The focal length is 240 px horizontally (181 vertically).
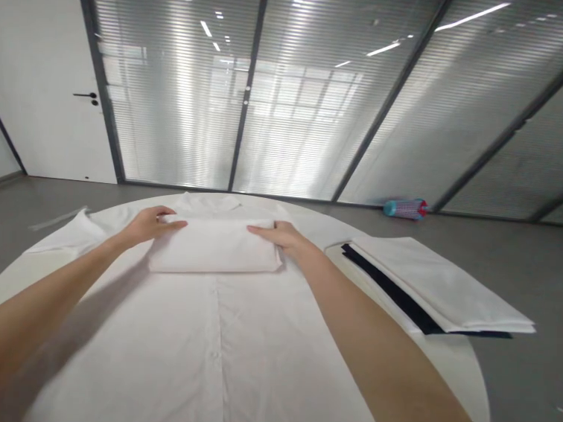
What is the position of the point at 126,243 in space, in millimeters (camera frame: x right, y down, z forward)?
(-250, 71, 338)

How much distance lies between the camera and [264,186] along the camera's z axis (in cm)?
347.4

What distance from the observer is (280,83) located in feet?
23.131

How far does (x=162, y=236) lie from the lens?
0.416 m

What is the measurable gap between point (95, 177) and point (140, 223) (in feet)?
7.502

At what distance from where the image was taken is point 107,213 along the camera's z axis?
20.80 inches

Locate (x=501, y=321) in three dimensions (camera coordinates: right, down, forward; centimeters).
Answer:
(30.0, 20.6, 40.4)

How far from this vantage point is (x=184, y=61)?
9.428ft

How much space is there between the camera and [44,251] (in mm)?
381

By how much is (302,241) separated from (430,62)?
3346 millimetres

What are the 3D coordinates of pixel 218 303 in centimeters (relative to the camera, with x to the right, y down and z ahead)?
(-10.3, 20.2, 37.2)

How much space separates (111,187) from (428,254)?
8.185 feet

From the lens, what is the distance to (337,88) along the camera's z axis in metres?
6.507

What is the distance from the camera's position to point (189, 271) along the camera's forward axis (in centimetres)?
41.5

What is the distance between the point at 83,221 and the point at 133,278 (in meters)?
0.278

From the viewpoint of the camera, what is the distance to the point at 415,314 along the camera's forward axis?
0.419 meters

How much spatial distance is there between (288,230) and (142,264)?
287 mm

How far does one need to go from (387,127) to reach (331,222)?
2336 millimetres
